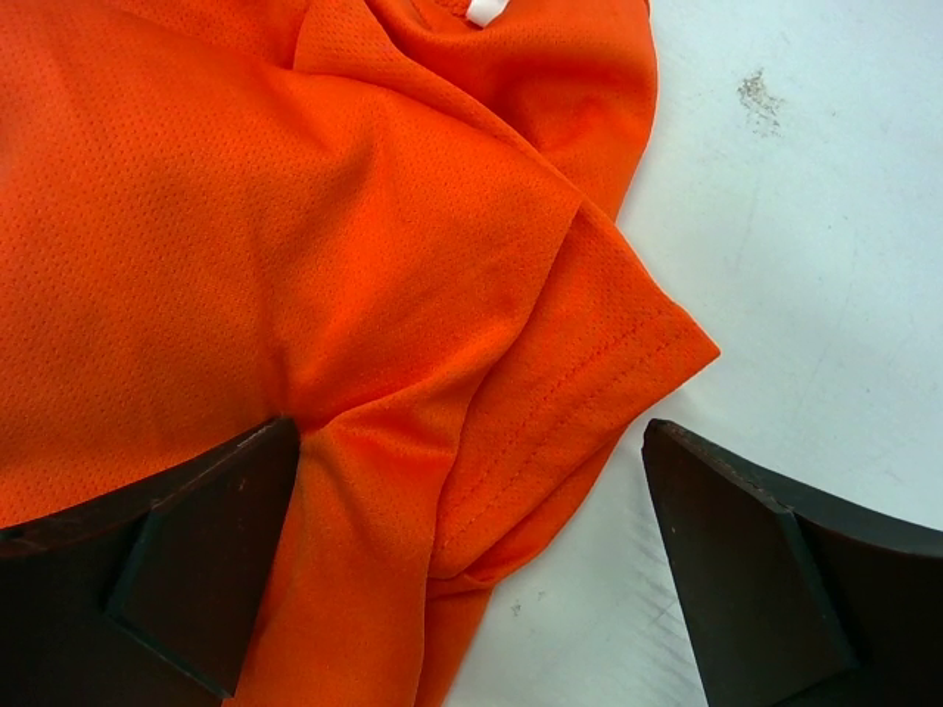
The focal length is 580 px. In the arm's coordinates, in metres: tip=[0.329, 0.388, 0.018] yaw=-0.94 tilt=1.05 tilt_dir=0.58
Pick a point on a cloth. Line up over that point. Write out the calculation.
Cloth: pixel (329, 214)
Where the gripper would land: (466, 432)
Error right in the picture ~ -0.032 m
Error up in the picture ~ 0.047 m
Picture right, in the arm's axes = (cos(yaw), sin(yaw)) = (cos(-0.94), sin(-0.94)) = (0.590, -0.808)
Picture up, in the arm's axes = (-sin(yaw), cos(yaw)) = (0.808, 0.590)
Move = error right * picture right + error up * picture up = -0.032 * (0.590, -0.808) + 0.047 * (0.808, 0.590) = (0.019, 0.054) m
New position = tip + move = (0.329, 0.388) + (0.019, 0.054) = (0.348, 0.442) m
Distance to move = sqrt(0.019**2 + 0.054**2) = 0.057 m
Already lined up (within 0.02 m)? 0.057 >= 0.02, so no
